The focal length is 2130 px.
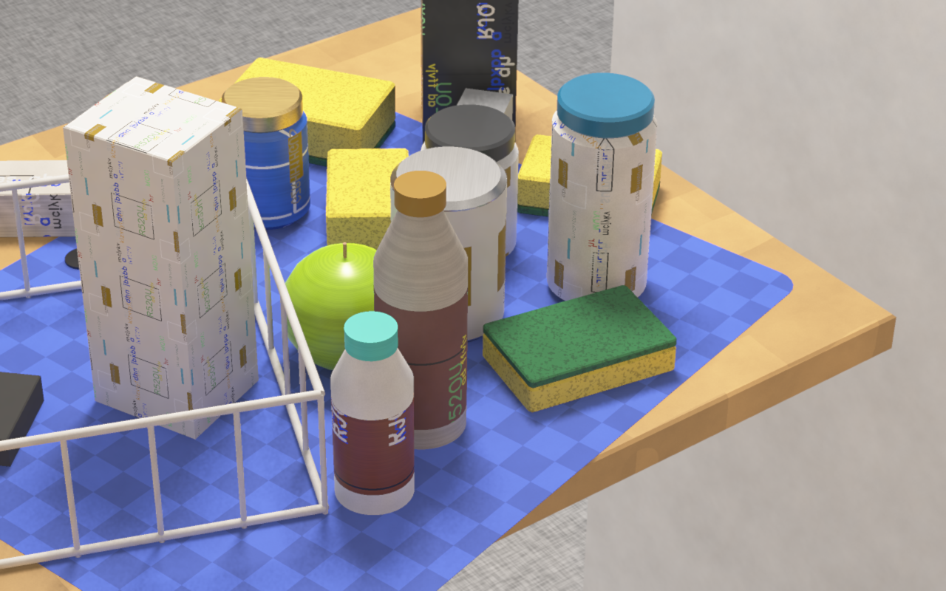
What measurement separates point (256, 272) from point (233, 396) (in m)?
0.10

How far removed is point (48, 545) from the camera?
47.93 inches

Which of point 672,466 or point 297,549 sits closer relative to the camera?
point 297,549

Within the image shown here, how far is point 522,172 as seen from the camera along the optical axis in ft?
4.91

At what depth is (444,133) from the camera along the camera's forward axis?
4.625ft

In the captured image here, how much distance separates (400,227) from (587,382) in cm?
18.1

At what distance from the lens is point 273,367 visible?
1.35 meters

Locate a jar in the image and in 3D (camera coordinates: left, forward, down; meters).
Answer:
(601,185), at (-0.081, 1.351, -0.070)

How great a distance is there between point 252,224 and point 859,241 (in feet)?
1.98

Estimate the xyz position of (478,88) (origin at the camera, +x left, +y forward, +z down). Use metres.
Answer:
(-0.004, 1.545, -0.151)

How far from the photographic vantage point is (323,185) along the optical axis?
1539mm

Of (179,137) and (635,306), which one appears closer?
(179,137)

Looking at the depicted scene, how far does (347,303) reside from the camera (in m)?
1.31

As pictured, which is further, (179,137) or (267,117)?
(267,117)

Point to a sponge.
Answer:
(360, 194)

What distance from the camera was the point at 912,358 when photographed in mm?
1755

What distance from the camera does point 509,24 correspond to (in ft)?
4.97

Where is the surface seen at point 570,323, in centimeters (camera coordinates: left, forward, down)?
(-6.2, 135.6, 1.8)

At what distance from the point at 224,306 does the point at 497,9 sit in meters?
0.35
